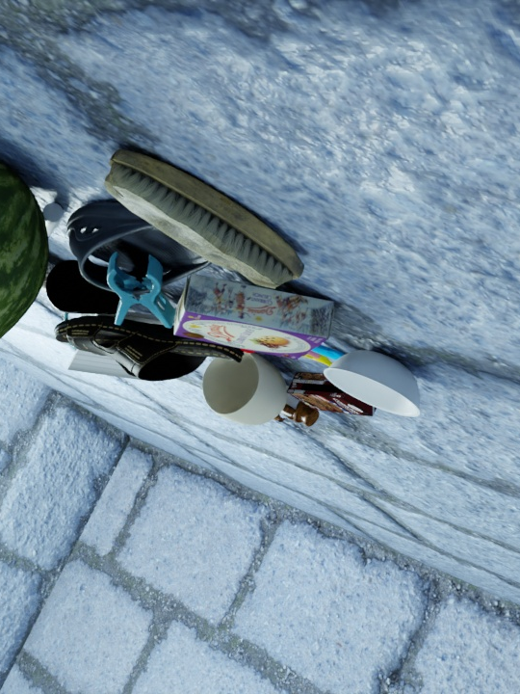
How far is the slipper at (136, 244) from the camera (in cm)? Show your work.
Edge pixels: (72, 213), (174, 281)
Physical span parallel to the image plane ≈ 12.8 cm
Span in the image = √((174 - 72)² + (281 - 213)²) = 123 px
Focal length ≈ 880 px
Distance from the camera = focal length × physical span / span in the image = 880 × 12.8 / 123 = 91.6 cm
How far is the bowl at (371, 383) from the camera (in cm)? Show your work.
Edge pixels: (324, 369), (419, 413)
Physical span parallel to the image plane ≈ 11.4 cm
Span in the image = √((419 - 324)² + (413 - 369)²) = 105 px
Distance from the camera = focal length × physical span / span in the image = 880 × 11.4 / 105 = 95.5 cm
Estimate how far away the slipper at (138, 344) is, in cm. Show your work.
Edge pixels: (56, 327), (239, 361)
Physical span parallel to the image plane ≈ 24.6 cm
Span in the image = √((239 - 56)² + (361 - 327)²) = 186 px
Distance from the camera = focal length × physical span / span in the image = 880 × 24.6 / 186 = 116.4 cm
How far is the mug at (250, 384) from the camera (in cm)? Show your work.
Edge pixels: (202, 387), (287, 387)
Physical span parallel to the image plane ≈ 11.9 cm
Span in the image = 287 - 202 = 85 px
Distance from the camera = focal length × physical span / span in the image = 880 × 11.9 / 85 = 123.2 cm
